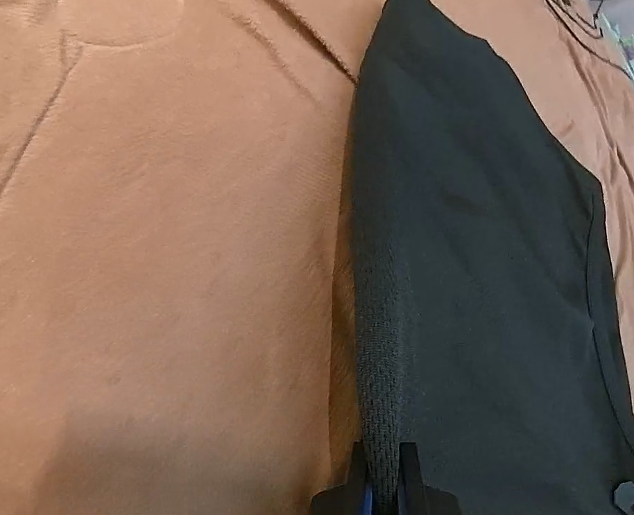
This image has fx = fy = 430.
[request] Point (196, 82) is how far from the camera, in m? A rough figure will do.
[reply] I'd estimate 0.15 meters.
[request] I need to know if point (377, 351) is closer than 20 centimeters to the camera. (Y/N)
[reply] Y.
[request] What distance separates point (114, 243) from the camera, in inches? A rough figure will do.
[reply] Around 5 inches.
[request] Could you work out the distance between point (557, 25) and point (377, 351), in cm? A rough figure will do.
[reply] ~58 centimeters
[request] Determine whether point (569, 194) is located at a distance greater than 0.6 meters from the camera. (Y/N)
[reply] N.
